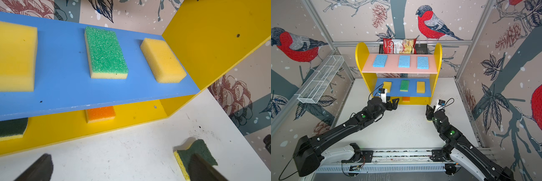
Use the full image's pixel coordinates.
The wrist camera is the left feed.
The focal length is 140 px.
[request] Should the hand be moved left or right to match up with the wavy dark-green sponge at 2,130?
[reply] Left
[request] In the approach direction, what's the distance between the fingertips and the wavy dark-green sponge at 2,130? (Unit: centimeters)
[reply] 12.5 centimeters
